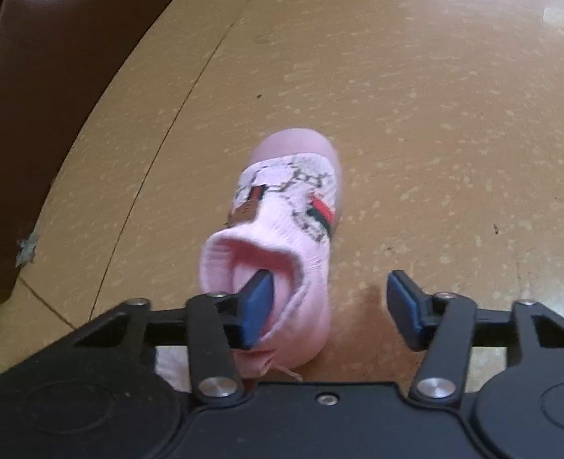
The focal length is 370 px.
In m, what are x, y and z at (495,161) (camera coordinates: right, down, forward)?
(0.124, -0.039, 0.185)

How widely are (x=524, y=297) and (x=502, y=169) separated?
7.5cm

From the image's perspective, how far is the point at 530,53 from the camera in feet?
0.648

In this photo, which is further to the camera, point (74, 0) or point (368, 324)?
point (74, 0)

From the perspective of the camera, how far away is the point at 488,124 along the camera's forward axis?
0.194 meters

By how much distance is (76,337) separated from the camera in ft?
0.244

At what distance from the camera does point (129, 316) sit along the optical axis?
9.2 centimetres

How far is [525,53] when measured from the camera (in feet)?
0.653

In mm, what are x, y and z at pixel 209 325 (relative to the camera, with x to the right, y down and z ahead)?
(-18, 23, 86)

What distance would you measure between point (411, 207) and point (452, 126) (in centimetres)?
6.1

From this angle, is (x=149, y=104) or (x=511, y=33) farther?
(x=149, y=104)

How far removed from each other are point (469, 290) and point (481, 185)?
0.061 meters

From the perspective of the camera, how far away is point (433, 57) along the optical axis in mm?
224

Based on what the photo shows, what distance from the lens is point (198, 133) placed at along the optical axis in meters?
0.274

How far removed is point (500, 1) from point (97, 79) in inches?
15.53

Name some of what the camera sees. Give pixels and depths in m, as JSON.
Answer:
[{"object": "pink sock shoe", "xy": [277, 229], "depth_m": 0.131}]

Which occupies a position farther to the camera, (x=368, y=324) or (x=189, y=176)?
(x=189, y=176)

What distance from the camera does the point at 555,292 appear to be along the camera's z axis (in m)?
0.150
